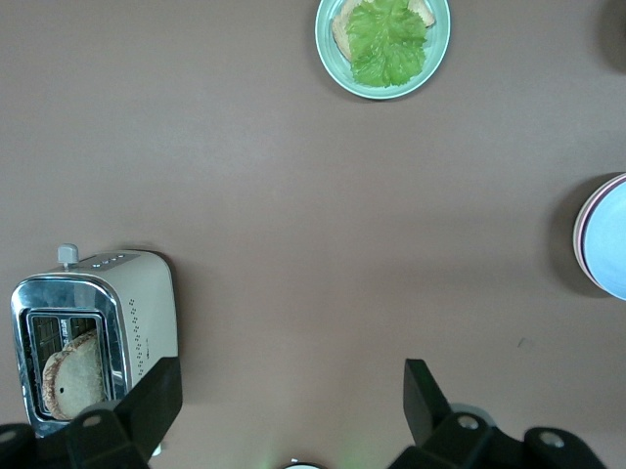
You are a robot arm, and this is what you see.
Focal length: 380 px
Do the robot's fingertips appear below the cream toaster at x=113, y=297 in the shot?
Yes.

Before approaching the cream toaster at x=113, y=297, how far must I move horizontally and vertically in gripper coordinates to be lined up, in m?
0.255 metres left and 0.044 metres down.

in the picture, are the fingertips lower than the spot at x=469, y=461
No.

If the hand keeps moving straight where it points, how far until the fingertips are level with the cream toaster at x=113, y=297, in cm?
32.7 centimetres.

